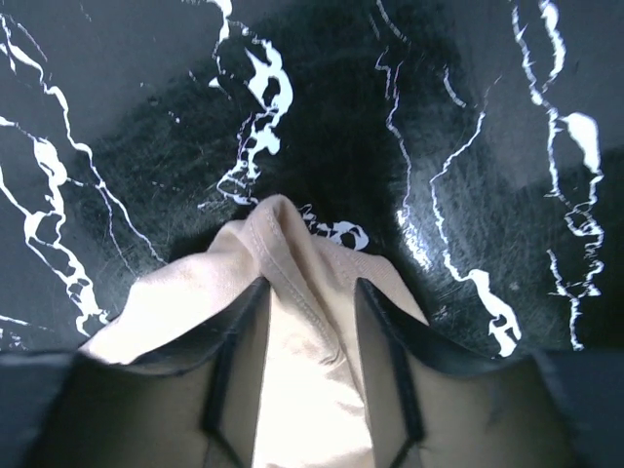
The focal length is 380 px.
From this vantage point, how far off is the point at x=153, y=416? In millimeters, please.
I'd say 50 millimeters.

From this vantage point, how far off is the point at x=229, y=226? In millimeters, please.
I'd say 163 millimeters.

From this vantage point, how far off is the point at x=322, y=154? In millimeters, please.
I'd say 159 millimeters.

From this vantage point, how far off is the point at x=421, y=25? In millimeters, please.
I'd say 139 millimeters.

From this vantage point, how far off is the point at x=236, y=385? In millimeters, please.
I'd say 84 millimeters.

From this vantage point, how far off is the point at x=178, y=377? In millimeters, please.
I'd say 51 millimeters.

